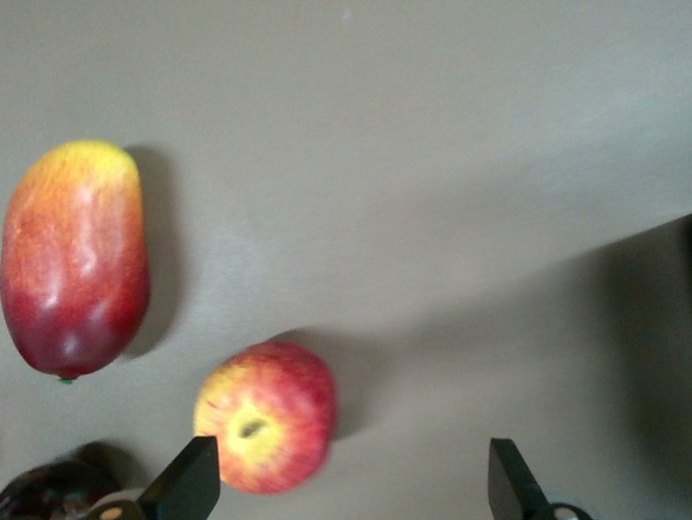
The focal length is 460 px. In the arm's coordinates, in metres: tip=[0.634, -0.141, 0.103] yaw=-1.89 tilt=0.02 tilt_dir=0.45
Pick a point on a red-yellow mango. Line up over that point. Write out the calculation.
Red-yellow mango: at (73, 255)
Where the gripper would land: (368, 382)
Error right in the picture ~ -0.132 m
Error up in the picture ~ 0.077 m
Picture right, in the arm's axes = (cos(yaw), sin(yaw)) = (cos(-1.89), sin(-1.89)) = (-0.314, -0.949)
Picture up, in the arm's axes = (-sin(yaw), cos(yaw)) = (0.949, -0.314)
Move = error right * picture right + error up * picture up = -0.132 * (-0.314, -0.949) + 0.077 * (0.949, -0.314) = (0.115, 0.101) m
Goal = tip + move = (0.634, -0.141) + (0.115, 0.101) = (0.749, -0.040) m
Length of the move = sqrt(0.115**2 + 0.101**2) = 0.153 m
Lined up to begin with (within 0.02 m)? 0.153 >= 0.02, so no
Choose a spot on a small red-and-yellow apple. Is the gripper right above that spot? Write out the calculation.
Small red-and-yellow apple: at (266, 416)
Where the gripper would land: (368, 382)
Error right in the picture ~ -0.042 m
Error up in the picture ~ 0.003 m
Picture right, in the arm's axes = (cos(yaw), sin(yaw)) = (cos(-1.89), sin(-1.89)) = (-0.314, -0.949)
Picture up, in the arm's axes = (-sin(yaw), cos(yaw)) = (0.949, -0.314)
Move = error right * picture right + error up * picture up = -0.042 * (-0.314, -0.949) + 0.003 * (0.949, -0.314) = (0.016, 0.039) m
Goal = tip + move = (0.634, -0.141) + (0.016, 0.039) = (0.650, -0.102) m
Length of the move = sqrt(0.016**2 + 0.039**2) = 0.042 m
Lined up (within 0.02 m)? 0.042 >= 0.02, so no
